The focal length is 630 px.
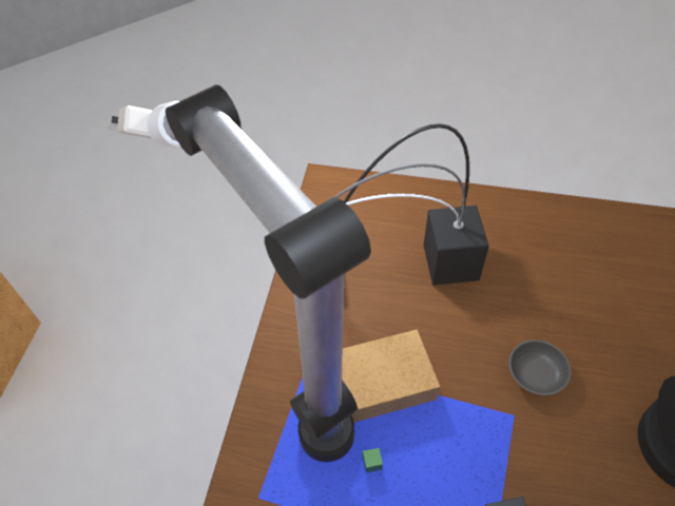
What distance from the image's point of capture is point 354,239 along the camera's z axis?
19.21 inches

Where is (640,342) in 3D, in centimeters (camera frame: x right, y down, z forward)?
(45.5, 13.4, 95.2)

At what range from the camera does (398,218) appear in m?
1.11

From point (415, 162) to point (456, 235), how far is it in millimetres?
1564

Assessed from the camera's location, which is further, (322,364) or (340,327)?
(322,364)

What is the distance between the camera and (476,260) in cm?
97.6

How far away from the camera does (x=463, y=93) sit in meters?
2.72

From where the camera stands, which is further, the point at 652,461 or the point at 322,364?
the point at 652,461

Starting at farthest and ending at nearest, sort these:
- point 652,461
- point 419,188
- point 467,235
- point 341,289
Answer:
point 419,188 → point 467,235 → point 652,461 → point 341,289

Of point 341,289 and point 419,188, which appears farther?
point 419,188

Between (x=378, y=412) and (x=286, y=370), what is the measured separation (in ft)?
0.50

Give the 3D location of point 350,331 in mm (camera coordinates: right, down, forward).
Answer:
(20, 121, 976)

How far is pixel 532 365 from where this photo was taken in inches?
36.60

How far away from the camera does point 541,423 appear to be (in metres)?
0.88

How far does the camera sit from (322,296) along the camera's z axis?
52.7cm

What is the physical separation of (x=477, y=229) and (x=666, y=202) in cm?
169.3

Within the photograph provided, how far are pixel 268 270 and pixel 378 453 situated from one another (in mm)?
1403

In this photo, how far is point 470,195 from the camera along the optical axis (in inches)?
44.65

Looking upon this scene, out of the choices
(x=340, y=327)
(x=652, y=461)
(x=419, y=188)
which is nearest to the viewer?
(x=340, y=327)

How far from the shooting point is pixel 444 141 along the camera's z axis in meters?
2.55

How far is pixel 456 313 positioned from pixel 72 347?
148.9 cm

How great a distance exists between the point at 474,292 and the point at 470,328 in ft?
0.22

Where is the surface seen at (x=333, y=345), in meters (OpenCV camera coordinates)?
(-0.004, 0.089, 0.612)
